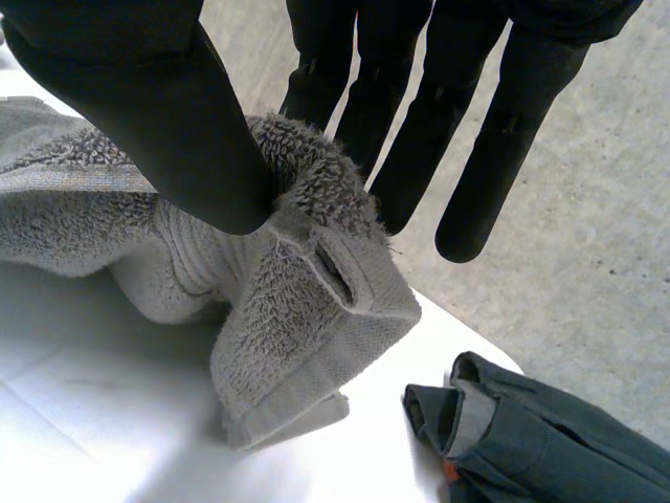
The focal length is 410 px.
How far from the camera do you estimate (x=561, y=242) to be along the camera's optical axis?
0.634 metres

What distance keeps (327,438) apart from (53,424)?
19.9cm

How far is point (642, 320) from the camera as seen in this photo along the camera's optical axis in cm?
62.6

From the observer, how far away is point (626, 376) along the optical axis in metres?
0.656

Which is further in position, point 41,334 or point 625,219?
point 625,219

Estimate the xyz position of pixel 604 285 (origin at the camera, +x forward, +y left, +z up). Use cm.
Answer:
(63.0, -42.1, -5.8)

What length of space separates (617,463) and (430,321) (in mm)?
336

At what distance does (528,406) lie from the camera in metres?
0.352

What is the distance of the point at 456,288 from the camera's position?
2.312ft

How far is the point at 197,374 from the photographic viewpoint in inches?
12.67

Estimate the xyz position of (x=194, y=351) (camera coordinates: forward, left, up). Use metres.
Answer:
(0.336, 0.112, -0.084)

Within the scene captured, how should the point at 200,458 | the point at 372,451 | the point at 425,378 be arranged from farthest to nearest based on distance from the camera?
the point at 425,378 → the point at 372,451 → the point at 200,458

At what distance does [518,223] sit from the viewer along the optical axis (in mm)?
646

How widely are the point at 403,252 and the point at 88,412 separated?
21.45 inches

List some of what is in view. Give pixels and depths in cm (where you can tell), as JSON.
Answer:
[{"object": "dark folded garment", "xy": [522, 441], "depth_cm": 31.5}, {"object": "bunched towel", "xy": [304, 284]}]

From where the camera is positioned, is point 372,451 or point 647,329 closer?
point 372,451

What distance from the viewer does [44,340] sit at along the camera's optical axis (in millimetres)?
279

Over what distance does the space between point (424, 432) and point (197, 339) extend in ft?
0.752
